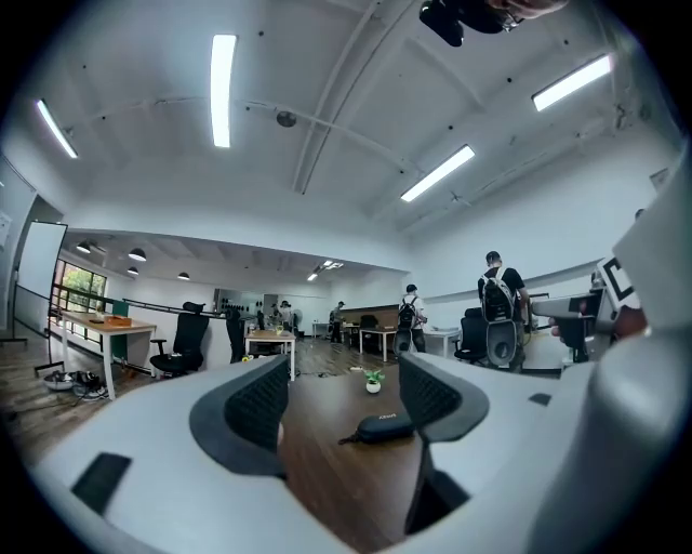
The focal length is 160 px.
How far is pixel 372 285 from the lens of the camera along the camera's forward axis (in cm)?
565.3

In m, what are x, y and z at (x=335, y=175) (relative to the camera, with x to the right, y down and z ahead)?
(-0.157, -1.829, 2.693)

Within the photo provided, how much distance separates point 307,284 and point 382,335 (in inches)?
118.89

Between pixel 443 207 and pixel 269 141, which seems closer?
pixel 269 141

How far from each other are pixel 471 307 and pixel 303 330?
4.901 meters

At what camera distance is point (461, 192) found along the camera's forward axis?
8.224 feet

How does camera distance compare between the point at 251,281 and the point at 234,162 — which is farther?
the point at 251,281

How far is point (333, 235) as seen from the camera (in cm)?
309.6

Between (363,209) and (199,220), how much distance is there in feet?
10.621

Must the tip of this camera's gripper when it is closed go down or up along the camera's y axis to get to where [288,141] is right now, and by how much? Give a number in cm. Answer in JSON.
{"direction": "up", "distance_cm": 215.0}

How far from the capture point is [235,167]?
2.399 metres

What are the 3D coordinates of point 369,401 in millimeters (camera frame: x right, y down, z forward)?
(99, 501, 553)

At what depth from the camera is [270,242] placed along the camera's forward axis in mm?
2552

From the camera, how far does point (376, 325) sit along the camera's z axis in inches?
206.24

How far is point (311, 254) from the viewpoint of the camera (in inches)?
111.35

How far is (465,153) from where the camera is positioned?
4.512 ft

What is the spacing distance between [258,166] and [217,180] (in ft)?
2.647

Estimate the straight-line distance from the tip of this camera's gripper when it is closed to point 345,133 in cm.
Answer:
270.2

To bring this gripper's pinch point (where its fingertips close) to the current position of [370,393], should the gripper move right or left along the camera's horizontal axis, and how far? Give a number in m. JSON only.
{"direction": "right", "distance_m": 0.107}

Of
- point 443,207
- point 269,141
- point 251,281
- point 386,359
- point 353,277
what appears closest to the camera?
point 269,141

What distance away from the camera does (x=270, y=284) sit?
16.962ft

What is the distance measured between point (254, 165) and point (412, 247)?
391.8cm

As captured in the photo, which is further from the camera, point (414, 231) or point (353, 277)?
point (353, 277)

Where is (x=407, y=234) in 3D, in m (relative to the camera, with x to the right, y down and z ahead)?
(1.625, -1.092, 4.009)

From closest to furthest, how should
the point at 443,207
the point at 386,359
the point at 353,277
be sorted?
1. the point at 443,207
2. the point at 386,359
3. the point at 353,277

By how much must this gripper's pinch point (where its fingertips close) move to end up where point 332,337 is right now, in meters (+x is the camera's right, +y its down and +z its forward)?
(-0.457, 2.243, 5.823)

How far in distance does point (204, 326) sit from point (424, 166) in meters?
4.039
